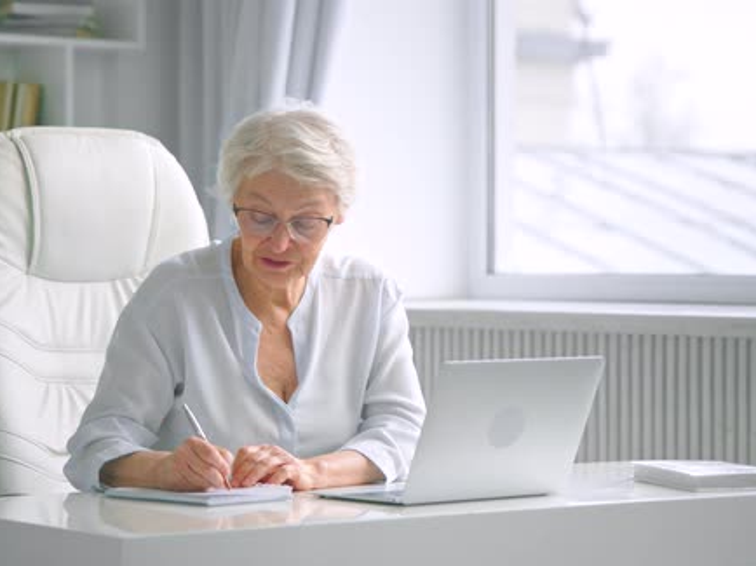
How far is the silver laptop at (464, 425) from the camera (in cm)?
187.4
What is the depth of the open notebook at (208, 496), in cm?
185.9
